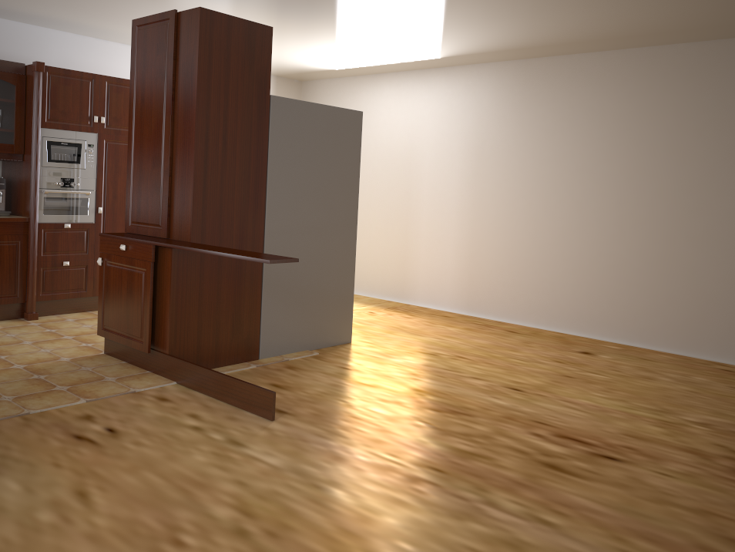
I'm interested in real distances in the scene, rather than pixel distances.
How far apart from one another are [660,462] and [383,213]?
4629 mm

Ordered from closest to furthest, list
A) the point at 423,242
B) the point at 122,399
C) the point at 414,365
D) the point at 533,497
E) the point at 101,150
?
the point at 533,497 < the point at 122,399 < the point at 414,365 < the point at 101,150 < the point at 423,242

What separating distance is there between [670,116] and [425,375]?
296cm

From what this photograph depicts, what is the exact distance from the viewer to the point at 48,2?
4.92 metres

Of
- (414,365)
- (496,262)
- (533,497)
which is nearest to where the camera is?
(533,497)

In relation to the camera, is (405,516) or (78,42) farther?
(78,42)

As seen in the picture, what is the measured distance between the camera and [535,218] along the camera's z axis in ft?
20.4

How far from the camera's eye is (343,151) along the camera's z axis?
494 cm

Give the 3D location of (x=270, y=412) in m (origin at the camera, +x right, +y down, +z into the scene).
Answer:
(-0.48, 0.67, 3.44)

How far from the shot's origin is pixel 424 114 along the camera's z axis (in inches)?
274

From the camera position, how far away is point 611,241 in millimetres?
5781

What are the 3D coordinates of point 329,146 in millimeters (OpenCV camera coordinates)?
(-273, -931, 4825)

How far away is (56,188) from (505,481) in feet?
14.2

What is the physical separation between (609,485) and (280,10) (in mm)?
3776

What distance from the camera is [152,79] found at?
4.20 m

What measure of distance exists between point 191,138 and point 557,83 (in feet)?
11.5

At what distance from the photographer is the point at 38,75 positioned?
17.0 ft

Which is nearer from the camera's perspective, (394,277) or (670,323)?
(670,323)

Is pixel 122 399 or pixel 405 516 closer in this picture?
pixel 405 516

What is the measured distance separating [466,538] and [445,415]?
129 cm

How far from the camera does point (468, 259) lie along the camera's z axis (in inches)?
265

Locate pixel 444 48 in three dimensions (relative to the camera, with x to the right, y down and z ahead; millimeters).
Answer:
(682, -2001, 5860)

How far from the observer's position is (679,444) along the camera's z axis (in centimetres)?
344
